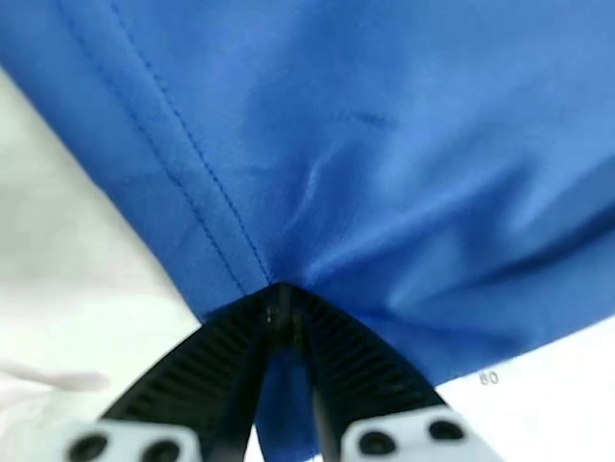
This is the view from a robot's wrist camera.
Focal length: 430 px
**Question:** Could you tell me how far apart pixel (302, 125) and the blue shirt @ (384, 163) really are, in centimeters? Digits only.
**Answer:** 2.0

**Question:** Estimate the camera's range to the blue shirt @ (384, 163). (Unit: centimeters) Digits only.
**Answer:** 9.8

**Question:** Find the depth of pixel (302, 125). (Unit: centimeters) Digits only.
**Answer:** 9.6

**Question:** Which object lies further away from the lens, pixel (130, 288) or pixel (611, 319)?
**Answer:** pixel (611, 319)

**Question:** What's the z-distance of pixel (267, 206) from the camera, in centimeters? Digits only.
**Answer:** 10.2

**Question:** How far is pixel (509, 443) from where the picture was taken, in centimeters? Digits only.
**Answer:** 16.0

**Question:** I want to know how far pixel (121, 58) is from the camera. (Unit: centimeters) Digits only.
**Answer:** 8.5

